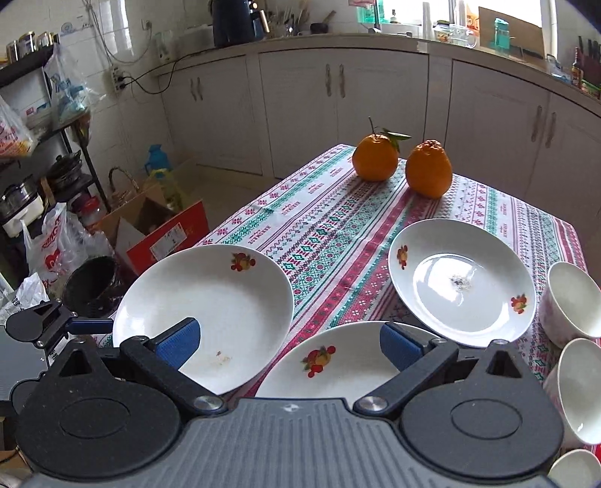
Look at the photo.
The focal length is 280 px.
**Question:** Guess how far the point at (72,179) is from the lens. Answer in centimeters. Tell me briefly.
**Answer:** Close to 107.8cm.

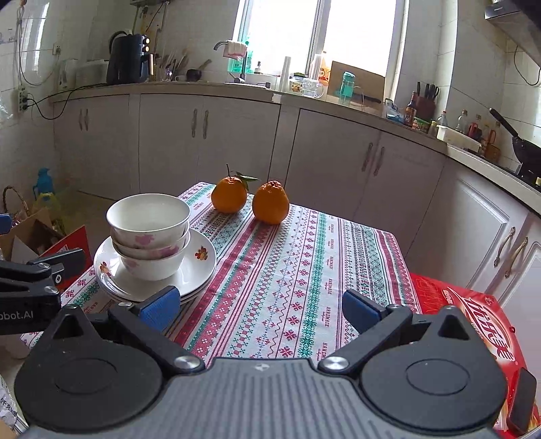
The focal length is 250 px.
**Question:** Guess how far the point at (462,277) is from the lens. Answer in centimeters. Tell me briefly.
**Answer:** Close to 72.0cm.

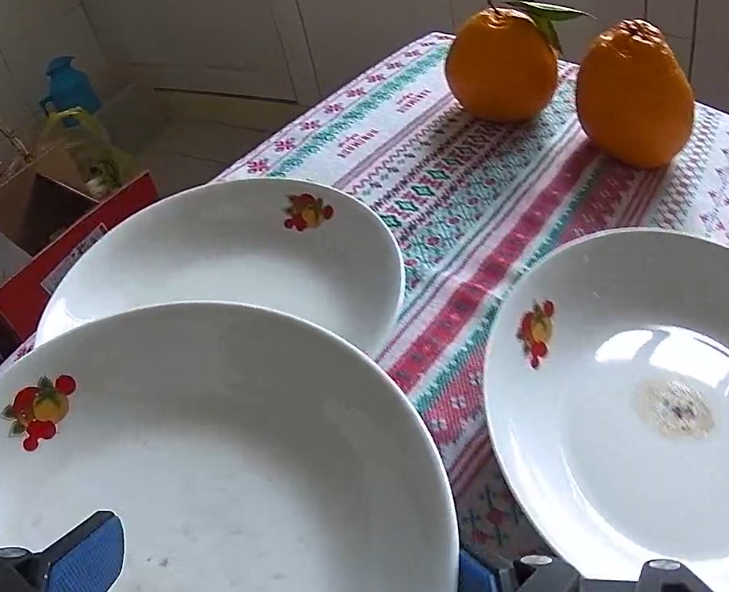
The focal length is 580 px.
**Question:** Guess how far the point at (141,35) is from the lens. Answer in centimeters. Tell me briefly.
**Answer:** Close to 155.4cm.

